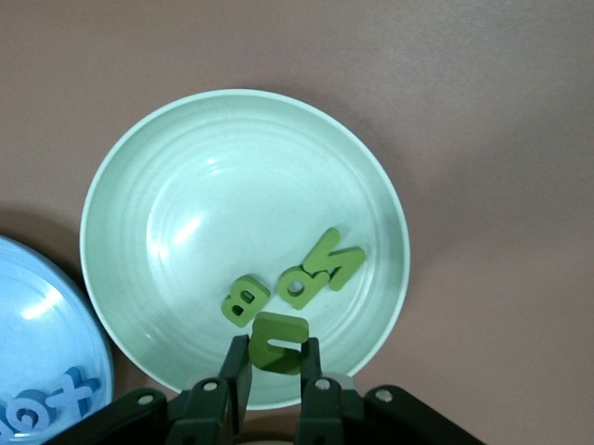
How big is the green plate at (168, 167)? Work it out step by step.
Real size: about 19.5 cm
Edges: (79, 250), (406, 222)
Size in the image = sqrt((406 - 79)^2 + (250 - 222)^2) = 328 px
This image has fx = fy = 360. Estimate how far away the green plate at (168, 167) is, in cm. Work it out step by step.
Depth = focal length * real size / size in the image = 360 * 19.5 / 328 = 21.4 cm
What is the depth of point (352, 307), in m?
0.23
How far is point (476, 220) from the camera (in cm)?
22.8
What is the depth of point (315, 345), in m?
0.15
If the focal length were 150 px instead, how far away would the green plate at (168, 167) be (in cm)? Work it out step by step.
Depth = focal length * real size / size in the image = 150 * 19.5 / 328 = 8.9 cm
